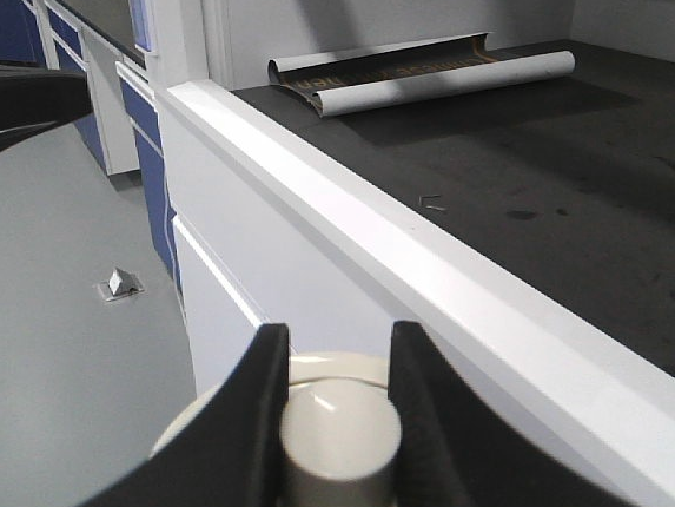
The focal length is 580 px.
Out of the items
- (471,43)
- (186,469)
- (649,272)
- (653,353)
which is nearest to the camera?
(186,469)

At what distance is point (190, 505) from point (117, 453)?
55.06 inches

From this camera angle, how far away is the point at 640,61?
3.172 feet

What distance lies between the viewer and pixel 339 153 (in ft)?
2.035

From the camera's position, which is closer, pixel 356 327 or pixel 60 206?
pixel 356 327

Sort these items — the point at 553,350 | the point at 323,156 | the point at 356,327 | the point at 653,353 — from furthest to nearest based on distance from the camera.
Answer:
the point at 323,156 → the point at 356,327 → the point at 653,353 → the point at 553,350

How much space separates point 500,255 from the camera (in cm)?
44.5

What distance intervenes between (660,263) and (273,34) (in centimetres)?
59.0

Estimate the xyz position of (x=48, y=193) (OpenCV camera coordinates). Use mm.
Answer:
(-1209, -251, 2457)

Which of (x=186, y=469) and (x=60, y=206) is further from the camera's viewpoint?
(x=60, y=206)

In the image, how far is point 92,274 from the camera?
194.7cm

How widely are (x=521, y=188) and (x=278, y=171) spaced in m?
0.226

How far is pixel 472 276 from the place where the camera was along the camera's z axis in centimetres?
38.3

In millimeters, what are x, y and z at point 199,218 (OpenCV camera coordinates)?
(-199, -50, 840)

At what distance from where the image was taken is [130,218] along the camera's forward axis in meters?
2.279

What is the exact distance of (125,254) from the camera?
205.7 cm

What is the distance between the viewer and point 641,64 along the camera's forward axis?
0.951m

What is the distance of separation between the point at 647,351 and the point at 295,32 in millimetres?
651

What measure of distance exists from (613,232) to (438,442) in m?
0.446

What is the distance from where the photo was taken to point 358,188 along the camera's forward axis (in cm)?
49.7

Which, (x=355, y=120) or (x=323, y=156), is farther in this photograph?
(x=355, y=120)

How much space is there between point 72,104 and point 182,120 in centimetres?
47.9

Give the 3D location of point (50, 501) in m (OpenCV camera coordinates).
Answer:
(-0.579, 0.499, 1.216)
